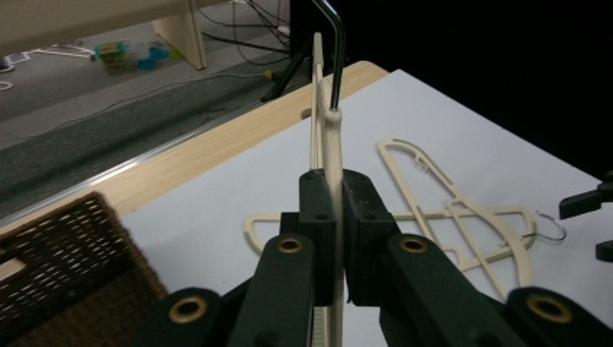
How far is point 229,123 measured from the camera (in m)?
0.58

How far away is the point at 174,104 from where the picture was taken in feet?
5.18

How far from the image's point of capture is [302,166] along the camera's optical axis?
498mm

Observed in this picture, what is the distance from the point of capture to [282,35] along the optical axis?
6.824 ft

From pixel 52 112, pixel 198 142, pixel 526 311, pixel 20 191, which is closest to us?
pixel 526 311

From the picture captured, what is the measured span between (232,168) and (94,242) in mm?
205

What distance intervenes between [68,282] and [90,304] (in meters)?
0.04

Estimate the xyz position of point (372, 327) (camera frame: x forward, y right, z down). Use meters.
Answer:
(0.353, 0.074, 0.174)

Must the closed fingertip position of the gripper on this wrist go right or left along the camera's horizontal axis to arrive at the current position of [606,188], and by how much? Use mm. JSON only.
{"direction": "right", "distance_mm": 308}

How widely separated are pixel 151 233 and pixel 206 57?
5.601 feet

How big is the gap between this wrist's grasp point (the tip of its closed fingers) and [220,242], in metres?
0.33

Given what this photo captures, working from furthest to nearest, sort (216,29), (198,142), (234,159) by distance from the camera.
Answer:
(216,29) → (198,142) → (234,159)

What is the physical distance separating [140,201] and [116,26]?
4.317 feet

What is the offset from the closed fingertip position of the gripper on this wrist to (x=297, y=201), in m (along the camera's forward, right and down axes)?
(0.341, -0.023, 0.033)

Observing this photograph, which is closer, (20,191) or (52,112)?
(20,191)

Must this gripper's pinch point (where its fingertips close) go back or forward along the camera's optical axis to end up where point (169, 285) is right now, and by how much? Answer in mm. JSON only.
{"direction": "forward", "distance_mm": 252}

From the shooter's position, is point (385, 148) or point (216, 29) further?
point (216, 29)

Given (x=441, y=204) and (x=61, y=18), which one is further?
(x=61, y=18)

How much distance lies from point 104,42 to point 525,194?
2.28m

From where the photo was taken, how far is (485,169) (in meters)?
0.52

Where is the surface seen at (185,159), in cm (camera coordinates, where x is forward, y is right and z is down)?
(52.0, -20.0, -2.3)

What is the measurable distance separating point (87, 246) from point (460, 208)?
48.1cm

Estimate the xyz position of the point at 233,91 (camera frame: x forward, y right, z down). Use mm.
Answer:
(1682, -392, -438)

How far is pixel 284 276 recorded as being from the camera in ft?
0.20

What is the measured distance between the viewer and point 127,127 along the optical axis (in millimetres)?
1453

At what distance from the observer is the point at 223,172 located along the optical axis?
0.48 metres

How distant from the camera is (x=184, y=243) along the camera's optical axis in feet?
1.31
